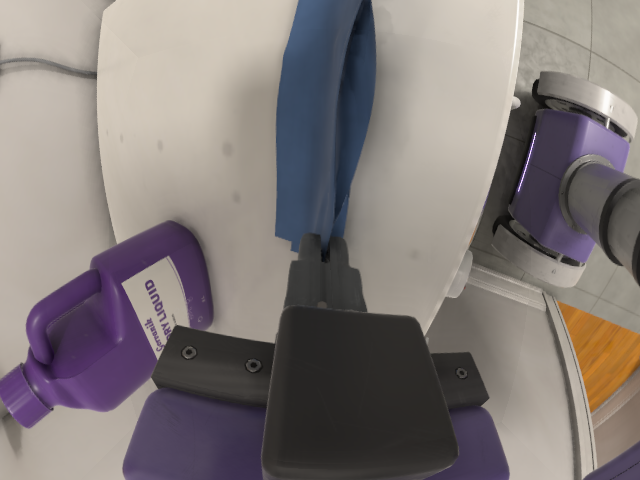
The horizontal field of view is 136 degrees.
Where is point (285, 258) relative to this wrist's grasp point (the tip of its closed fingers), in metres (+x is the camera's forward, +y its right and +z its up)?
(0.075, -0.030, -0.007)

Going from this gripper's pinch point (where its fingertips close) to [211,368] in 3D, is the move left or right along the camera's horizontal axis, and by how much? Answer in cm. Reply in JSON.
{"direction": "left", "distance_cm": 2.8}

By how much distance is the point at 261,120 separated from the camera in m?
0.188

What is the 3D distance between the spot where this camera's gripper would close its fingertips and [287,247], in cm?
7.4

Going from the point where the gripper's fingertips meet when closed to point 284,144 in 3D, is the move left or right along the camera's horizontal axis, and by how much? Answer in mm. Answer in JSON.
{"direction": "left", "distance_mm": 26}

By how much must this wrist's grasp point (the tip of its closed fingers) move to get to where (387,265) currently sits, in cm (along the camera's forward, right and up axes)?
(3.2, 4.8, -1.0)

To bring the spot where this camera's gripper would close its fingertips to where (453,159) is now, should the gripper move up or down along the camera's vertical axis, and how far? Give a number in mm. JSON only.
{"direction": "up", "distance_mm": 56}

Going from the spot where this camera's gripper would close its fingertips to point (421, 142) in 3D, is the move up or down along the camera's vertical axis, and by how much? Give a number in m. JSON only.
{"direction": "up", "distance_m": 0.067}

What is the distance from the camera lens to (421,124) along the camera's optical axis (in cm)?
14.1

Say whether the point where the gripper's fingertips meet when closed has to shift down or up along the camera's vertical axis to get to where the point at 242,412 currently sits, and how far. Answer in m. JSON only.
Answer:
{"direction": "down", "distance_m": 0.030}

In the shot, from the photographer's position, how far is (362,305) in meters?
0.104

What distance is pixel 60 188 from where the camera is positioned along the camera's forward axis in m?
0.315

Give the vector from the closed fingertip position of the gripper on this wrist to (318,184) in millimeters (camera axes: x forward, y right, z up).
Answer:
(18, -1, 46)

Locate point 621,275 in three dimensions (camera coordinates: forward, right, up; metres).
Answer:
(0.622, 1.302, -0.153)

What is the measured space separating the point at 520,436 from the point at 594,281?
2.747ft

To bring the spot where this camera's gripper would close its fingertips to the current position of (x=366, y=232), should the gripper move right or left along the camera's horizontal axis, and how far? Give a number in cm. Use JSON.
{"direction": "right", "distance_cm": 3.2}

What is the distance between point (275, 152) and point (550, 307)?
1.131 m

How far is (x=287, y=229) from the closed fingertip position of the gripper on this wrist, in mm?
65

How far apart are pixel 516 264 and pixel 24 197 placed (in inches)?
43.25

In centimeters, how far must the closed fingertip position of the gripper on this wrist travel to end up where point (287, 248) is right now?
7.4
